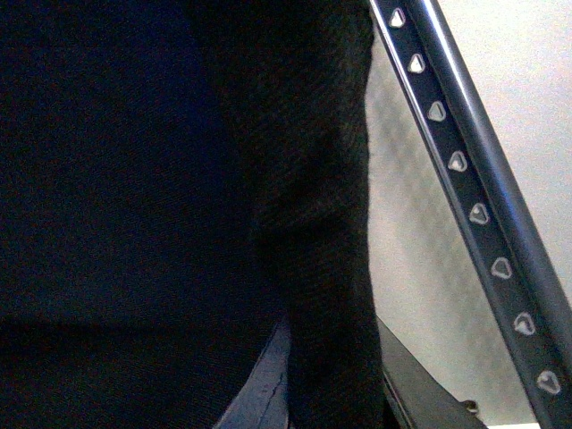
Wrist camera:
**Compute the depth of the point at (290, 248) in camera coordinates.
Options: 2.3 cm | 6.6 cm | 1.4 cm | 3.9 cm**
6.6 cm

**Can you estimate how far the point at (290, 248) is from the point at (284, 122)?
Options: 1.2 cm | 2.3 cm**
2.3 cm

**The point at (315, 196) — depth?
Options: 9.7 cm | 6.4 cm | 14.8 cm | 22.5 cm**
6.4 cm

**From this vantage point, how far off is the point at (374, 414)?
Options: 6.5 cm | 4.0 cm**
6.5 cm

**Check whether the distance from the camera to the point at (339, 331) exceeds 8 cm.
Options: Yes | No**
No

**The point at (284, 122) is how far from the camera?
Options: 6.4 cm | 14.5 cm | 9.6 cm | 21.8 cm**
6.4 cm

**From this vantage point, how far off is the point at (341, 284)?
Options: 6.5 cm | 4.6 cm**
6.5 cm

